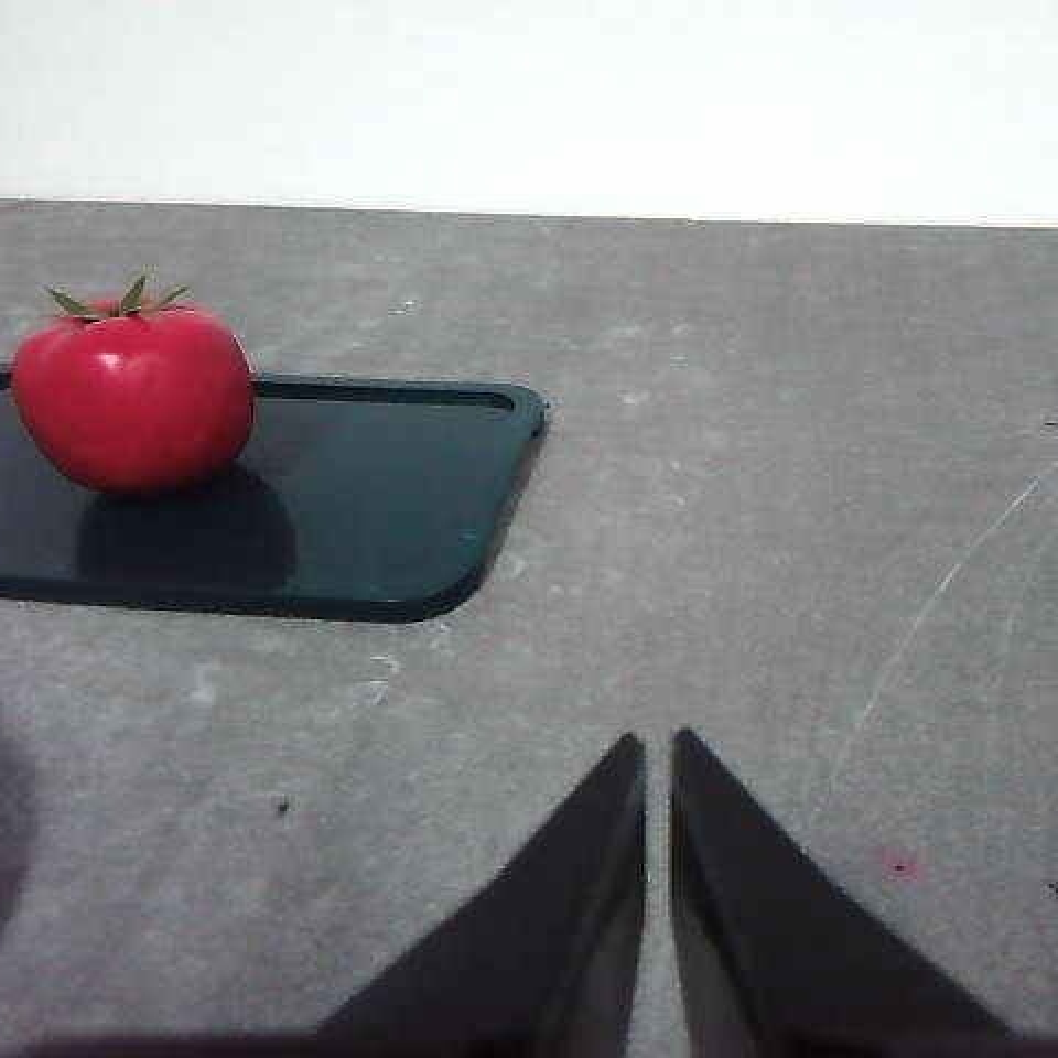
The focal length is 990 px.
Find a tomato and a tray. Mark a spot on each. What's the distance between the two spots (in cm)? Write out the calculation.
Tomato: pixel (131, 393), depth ≈ 34.2 cm
Tray: pixel (349, 505), depth ≈ 37.8 cm
Offset across the image ≈ 7.3 cm
Depth offset = 37.8 − 34.2 = 3.6 cm
Straight-line distance = √(offset across the image² + depth offset²) = √(7.3² + 3.6²) = 8.1 cm
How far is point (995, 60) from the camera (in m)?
0.619
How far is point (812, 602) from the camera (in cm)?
33.7
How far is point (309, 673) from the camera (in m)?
0.307
